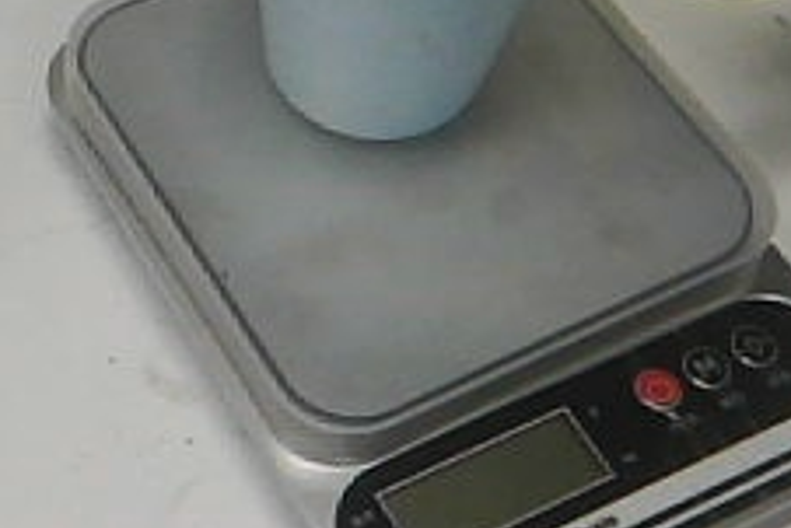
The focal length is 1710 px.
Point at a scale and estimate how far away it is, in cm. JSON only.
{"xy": [526, 358], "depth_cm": 40.6}
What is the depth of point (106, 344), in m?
0.444
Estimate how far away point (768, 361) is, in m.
0.423
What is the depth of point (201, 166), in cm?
42.9
